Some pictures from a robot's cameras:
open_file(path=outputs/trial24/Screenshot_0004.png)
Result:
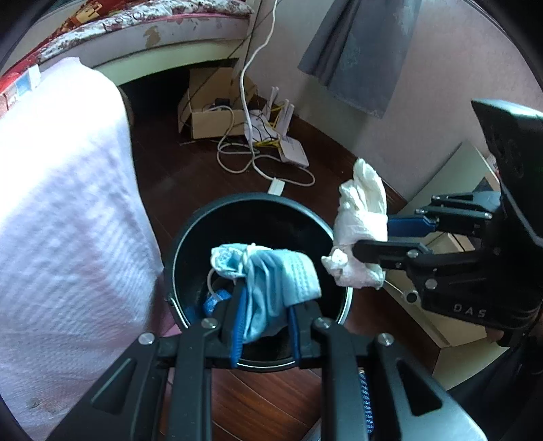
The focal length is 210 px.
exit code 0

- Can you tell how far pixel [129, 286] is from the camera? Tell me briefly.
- I'd estimate 16.2cm.
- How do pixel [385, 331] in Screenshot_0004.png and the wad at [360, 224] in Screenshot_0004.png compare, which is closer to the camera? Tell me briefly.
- Closer: the wad at [360, 224] in Screenshot_0004.png
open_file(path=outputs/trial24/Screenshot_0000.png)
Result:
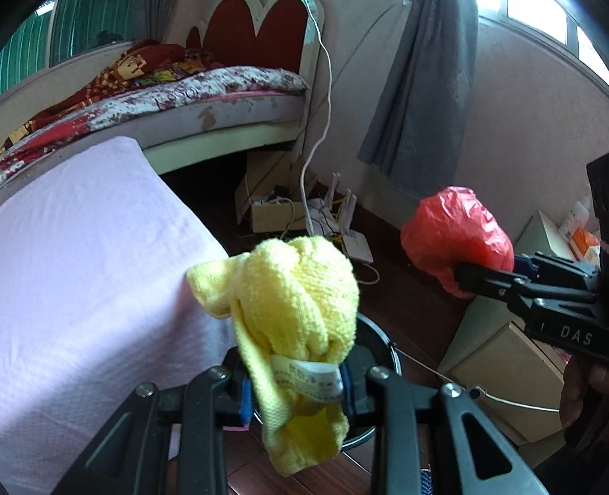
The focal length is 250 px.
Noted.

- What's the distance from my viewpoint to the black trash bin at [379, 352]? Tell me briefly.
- 36.9cm.
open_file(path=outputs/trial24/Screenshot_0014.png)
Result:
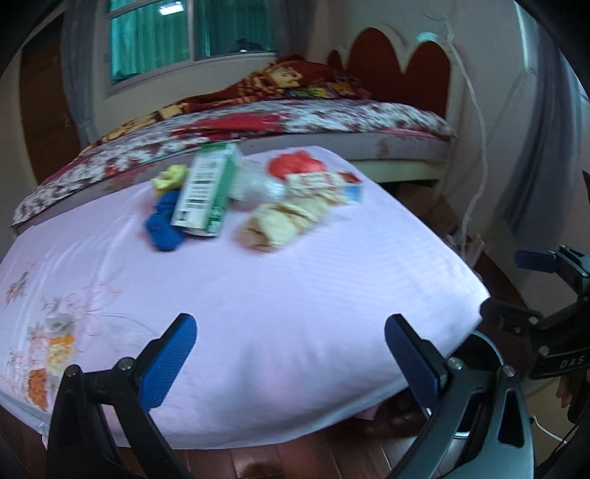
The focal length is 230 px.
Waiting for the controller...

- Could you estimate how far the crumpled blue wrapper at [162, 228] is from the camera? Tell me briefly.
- That's 26.9cm.
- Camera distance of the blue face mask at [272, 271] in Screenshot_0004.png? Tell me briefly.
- Somewhere near 10.2cm.
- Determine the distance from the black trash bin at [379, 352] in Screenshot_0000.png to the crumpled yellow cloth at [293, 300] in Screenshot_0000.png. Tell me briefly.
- It's about 35.3cm.
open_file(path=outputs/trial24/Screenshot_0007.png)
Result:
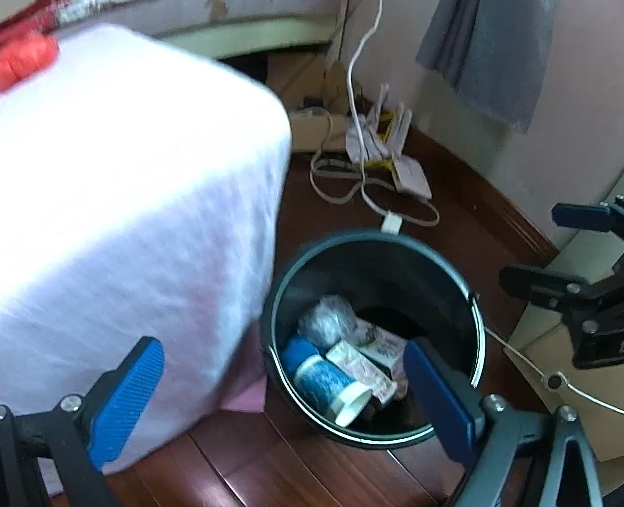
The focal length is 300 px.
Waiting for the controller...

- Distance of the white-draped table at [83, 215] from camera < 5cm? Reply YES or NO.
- NO
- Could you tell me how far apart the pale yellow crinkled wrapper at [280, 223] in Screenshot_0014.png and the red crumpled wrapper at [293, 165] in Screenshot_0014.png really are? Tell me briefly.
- It comes to 14.0cm.
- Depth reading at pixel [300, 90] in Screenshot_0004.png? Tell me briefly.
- Depth: 70.5cm.
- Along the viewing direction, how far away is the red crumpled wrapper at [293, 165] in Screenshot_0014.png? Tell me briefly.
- 34.4cm from the camera.
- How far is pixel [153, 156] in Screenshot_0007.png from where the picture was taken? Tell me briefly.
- It's 10.3cm away.
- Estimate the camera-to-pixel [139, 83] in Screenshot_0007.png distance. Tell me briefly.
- Estimated at 13.8cm.
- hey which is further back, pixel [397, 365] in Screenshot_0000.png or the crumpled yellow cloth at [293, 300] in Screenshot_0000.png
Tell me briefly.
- Pixel [397, 365] in Screenshot_0000.png lies farther out.
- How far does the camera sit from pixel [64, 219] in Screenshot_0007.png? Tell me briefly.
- It's roughly 8.4cm from the lens.
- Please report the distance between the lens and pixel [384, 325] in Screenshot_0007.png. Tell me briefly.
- Around 47.4cm.
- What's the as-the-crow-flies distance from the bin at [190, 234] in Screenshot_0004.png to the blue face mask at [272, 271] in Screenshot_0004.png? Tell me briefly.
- I get 19.1cm.
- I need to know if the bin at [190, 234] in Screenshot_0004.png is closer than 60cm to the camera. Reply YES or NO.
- YES
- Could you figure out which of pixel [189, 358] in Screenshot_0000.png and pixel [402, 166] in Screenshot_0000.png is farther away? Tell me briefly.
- Pixel [402, 166] in Screenshot_0000.png, I'd say.
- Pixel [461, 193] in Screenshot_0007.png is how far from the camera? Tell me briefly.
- It's roughly 82.0cm from the lens.
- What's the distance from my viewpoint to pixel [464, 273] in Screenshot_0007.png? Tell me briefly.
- The depth is 65.5cm.
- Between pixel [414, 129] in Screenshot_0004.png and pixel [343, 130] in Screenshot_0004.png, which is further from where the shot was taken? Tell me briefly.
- Pixel [343, 130] in Screenshot_0004.png is further.
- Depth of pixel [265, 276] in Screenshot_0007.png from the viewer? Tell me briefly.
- Depth: 22.3cm.
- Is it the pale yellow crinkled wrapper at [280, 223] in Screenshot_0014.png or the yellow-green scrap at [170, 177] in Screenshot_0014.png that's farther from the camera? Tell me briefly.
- Farther: the yellow-green scrap
